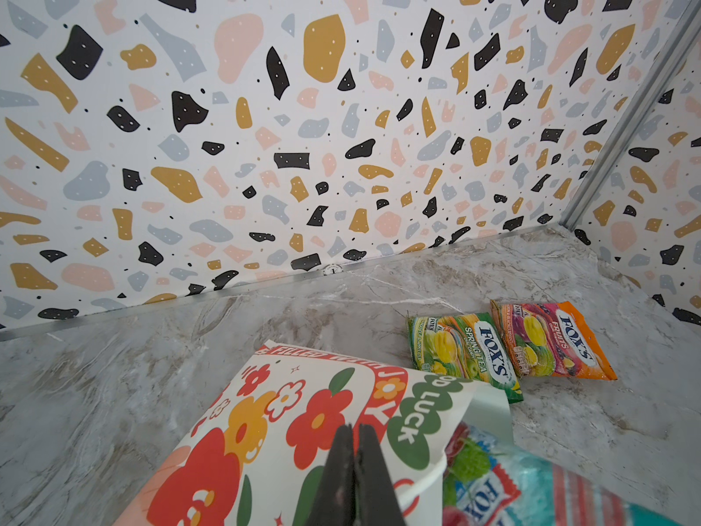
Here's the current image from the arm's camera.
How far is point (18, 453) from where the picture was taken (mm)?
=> The depth is 342 millimetres.
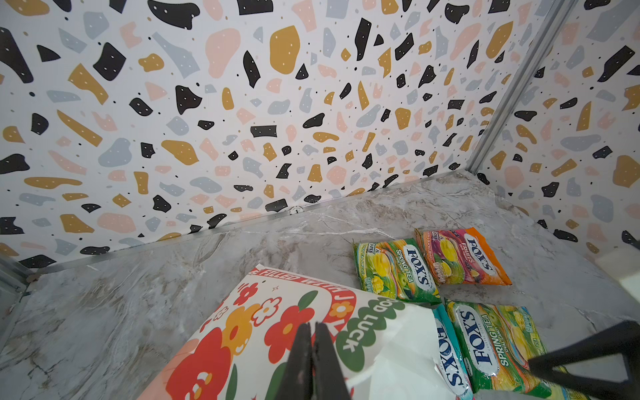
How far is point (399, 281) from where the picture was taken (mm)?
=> The depth is 421 millimetres.
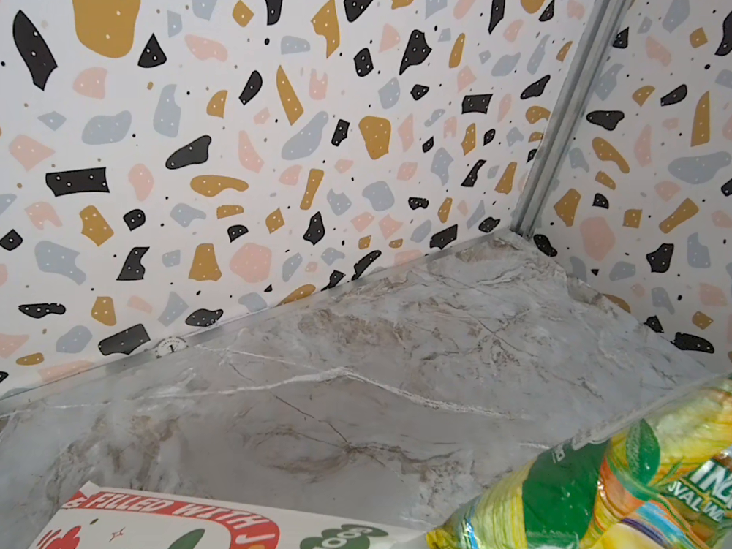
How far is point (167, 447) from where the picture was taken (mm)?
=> The depth is 450 millimetres.
